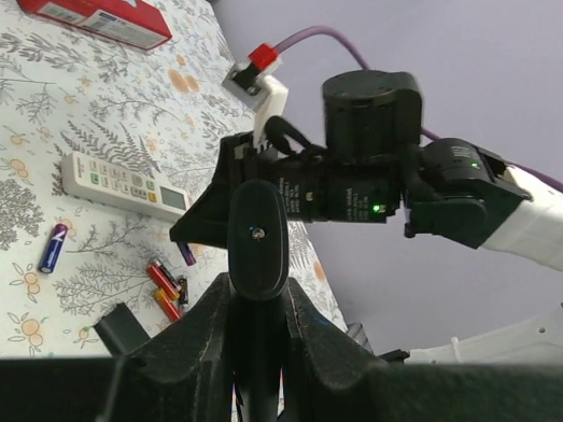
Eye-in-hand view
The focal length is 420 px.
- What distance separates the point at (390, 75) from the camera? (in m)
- about 0.308 metres
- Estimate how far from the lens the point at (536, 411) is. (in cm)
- about 3.1 centimetres
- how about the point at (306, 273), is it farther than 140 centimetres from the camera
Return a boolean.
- false
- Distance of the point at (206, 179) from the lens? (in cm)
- about 57.5 centimetres
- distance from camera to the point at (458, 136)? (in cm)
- about 75.0 centimetres
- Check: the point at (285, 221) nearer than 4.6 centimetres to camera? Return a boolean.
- false
